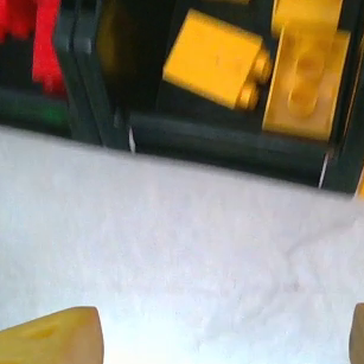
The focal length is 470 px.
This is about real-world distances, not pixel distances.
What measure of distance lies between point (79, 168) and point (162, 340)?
10.6cm

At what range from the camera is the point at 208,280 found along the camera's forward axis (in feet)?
0.821

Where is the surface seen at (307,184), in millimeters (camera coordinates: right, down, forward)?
(56, 1, 204)

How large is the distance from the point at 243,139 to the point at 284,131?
22 mm

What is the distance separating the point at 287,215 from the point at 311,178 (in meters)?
0.042

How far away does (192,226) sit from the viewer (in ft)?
0.829

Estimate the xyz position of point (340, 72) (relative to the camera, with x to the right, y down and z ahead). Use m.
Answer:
(0.072, -0.050, 0.204)

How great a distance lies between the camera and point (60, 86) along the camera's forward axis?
0.242 metres

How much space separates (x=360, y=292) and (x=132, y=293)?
4.74 inches

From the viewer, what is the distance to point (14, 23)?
258mm

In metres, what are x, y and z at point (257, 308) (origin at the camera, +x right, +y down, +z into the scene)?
(0.040, 0.066, 0.243)

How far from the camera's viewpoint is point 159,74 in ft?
0.810

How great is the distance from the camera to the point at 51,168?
0.907 ft

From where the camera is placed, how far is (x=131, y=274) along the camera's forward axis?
26.3 cm

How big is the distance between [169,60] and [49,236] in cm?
12.7

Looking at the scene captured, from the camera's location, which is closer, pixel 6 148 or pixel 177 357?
pixel 177 357

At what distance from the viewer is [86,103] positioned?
207 mm

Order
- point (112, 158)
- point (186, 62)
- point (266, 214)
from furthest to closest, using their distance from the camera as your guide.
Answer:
point (112, 158) → point (266, 214) → point (186, 62)

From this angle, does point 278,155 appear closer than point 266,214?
Yes

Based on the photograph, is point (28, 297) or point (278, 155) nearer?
point (278, 155)

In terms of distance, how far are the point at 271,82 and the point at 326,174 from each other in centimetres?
6.0

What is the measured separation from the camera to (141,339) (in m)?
0.261

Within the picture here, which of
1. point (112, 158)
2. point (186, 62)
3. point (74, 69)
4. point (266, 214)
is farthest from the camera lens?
point (112, 158)
